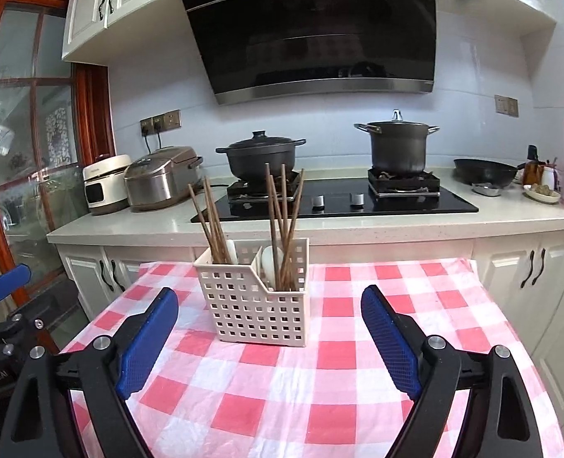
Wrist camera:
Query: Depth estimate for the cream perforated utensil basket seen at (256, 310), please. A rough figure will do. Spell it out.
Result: Thirty-four centimetres
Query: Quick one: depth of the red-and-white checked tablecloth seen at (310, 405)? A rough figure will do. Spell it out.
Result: Twenty-six centimetres
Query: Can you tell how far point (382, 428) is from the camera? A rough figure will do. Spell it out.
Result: Twenty-one centimetres
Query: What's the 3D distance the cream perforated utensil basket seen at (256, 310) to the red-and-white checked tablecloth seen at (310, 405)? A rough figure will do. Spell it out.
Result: Fifteen centimetres
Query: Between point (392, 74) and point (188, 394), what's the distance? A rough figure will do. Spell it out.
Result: One hundred ten centimetres
